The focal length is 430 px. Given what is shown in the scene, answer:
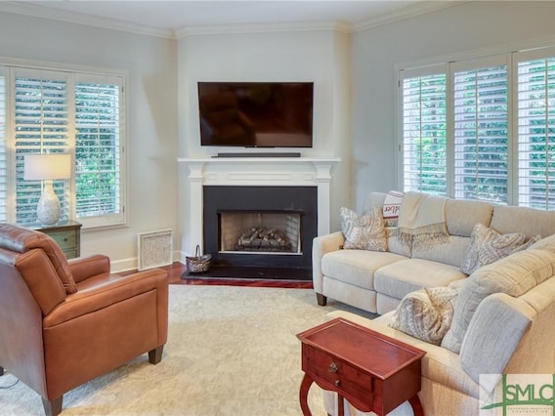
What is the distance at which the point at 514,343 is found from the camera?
5.03 ft

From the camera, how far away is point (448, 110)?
4.29 metres

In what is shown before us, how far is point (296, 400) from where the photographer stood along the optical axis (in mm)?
2455

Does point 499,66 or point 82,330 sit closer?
point 82,330

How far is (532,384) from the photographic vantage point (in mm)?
1802

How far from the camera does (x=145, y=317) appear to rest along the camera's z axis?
269 centimetres

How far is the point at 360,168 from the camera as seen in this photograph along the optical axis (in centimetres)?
510

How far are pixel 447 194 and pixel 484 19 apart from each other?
1646 mm

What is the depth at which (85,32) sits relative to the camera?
15.2ft

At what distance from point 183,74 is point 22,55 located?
5.60ft

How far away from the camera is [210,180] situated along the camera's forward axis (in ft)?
16.9

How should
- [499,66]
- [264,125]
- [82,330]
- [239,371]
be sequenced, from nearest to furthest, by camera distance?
[82,330] → [239,371] → [499,66] → [264,125]

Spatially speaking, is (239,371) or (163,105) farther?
(163,105)

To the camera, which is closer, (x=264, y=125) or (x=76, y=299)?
(x=76, y=299)

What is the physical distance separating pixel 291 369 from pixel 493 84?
121 inches

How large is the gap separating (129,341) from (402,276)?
1971 mm

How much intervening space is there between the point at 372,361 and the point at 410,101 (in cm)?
355

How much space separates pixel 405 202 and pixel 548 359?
86.2 inches

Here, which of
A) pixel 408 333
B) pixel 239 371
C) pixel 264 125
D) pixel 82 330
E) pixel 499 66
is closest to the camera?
pixel 408 333

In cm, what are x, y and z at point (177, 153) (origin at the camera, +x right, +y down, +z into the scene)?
(-126, -68, 542)

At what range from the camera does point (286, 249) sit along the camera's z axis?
5.24m

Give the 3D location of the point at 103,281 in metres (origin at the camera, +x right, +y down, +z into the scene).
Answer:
(-1.17, 0.49, 2.86)

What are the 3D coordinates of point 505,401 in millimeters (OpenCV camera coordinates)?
(852, 725, 1636)
